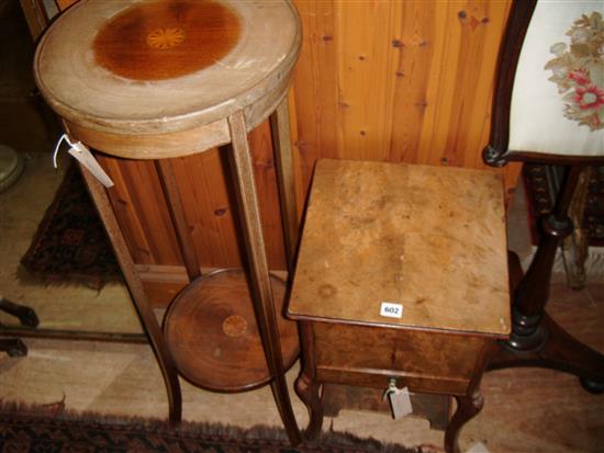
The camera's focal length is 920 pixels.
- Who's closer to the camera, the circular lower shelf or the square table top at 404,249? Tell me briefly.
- the square table top
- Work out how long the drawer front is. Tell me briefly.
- Probably 0.30 m.
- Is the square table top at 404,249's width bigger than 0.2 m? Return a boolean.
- true
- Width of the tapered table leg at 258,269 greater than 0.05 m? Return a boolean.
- false
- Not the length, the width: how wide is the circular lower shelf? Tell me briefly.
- Something like 0.29 m.
